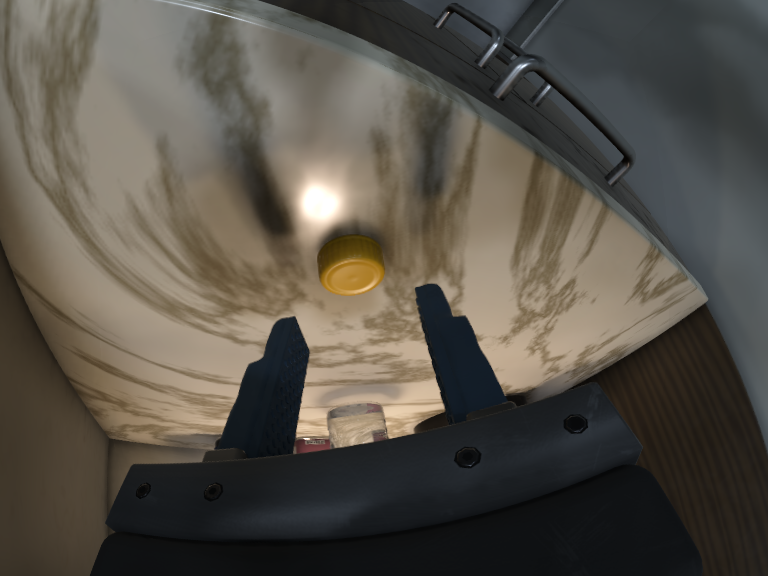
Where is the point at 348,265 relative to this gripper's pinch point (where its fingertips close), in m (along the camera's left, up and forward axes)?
(0.005, 0.024, 0.004)

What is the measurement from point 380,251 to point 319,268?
0.029 metres

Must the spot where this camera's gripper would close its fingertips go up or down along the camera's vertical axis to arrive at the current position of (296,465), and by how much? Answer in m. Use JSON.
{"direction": "down", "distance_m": 0.021}

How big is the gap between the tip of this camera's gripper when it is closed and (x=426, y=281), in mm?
61

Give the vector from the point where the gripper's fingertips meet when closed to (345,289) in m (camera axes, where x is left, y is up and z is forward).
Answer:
(0.008, 0.013, 0.019)

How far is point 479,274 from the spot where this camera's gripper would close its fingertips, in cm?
8.6

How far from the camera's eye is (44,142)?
0.084 m

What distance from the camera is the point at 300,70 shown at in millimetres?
95

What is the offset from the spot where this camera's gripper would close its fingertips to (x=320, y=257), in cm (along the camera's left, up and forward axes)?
(1.8, 2.8, 0.9)

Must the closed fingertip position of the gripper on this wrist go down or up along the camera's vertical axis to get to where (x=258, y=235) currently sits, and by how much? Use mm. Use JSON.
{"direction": "up", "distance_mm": 37}

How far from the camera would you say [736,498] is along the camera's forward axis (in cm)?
25.3

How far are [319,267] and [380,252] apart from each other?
0.029m

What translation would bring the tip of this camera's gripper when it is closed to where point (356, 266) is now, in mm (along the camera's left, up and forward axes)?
(2, 23, 6)

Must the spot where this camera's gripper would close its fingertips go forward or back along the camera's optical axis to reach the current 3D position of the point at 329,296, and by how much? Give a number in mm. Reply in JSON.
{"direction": "forward", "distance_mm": 44}

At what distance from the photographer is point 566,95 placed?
0.665 ft

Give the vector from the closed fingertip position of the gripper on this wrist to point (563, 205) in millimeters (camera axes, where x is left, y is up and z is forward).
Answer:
(-101, 56, 13)

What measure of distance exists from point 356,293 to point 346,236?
31mm

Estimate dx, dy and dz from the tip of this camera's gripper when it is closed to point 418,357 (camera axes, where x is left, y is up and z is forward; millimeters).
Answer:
(-38, -42, 137)

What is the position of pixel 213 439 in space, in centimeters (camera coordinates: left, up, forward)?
(23.4, -20.8, 43.3)

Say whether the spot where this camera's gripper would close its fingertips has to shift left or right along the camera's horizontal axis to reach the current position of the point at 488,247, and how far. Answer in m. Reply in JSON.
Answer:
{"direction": "right", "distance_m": 0.065}
